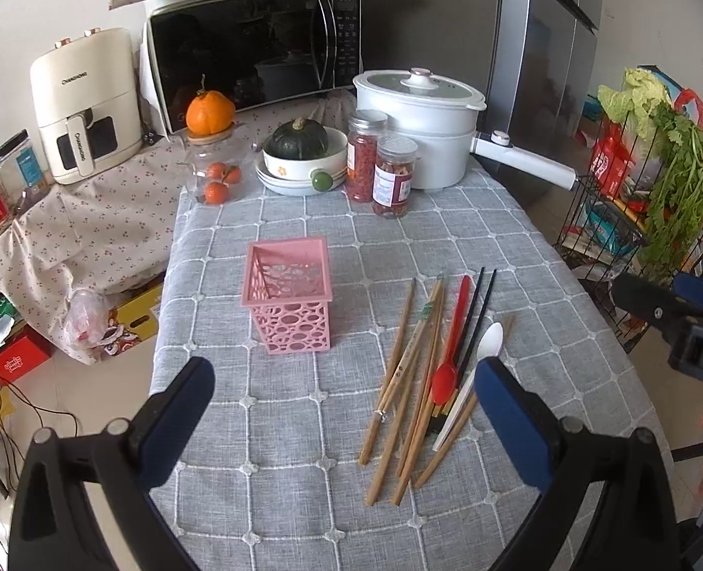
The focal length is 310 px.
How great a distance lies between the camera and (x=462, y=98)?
1.367ft

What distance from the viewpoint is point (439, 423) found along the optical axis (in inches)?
10.50

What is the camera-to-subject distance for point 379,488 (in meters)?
0.226

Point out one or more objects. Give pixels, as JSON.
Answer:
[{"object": "pink utensil basket", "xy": [289, 295]}]

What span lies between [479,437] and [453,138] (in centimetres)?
42.5

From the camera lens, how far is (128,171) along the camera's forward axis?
467mm

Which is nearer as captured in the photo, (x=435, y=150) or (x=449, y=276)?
(x=449, y=276)

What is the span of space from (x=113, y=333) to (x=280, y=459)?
1.954ft

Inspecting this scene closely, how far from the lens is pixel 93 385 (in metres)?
0.547

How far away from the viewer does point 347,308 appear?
0.362m

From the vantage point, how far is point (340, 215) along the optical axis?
1.557 ft

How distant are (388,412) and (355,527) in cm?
11.7

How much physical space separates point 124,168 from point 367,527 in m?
0.680

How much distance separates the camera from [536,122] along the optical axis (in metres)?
0.654

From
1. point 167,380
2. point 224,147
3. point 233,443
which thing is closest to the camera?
point 233,443

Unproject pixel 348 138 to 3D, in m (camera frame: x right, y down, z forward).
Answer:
(-0.004, -0.220, 0.432)

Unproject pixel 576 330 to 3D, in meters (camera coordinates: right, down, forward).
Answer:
(0.301, 0.063, 0.333)

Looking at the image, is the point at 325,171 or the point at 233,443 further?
the point at 325,171
